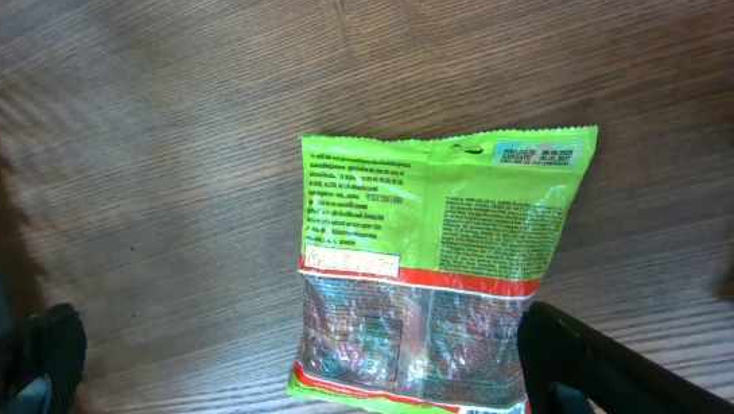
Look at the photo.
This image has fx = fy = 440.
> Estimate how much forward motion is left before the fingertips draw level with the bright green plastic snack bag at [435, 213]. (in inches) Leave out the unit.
4.7
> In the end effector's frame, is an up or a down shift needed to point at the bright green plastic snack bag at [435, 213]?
down
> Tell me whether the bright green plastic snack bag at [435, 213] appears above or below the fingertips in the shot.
Above
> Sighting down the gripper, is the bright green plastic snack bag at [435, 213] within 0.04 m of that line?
Nope
